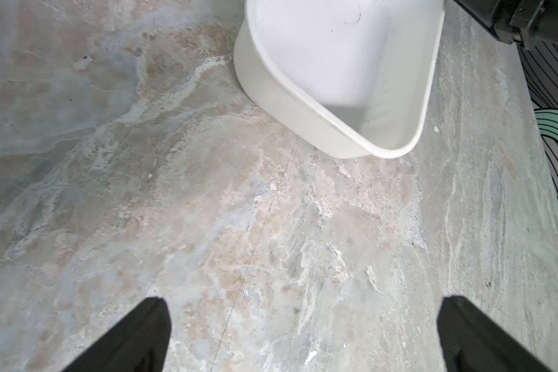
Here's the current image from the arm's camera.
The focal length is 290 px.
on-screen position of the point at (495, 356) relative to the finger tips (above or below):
below
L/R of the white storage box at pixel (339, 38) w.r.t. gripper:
right
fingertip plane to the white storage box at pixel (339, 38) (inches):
10.0
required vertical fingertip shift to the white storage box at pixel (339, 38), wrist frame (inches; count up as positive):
1.9
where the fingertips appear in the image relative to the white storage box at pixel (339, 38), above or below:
below
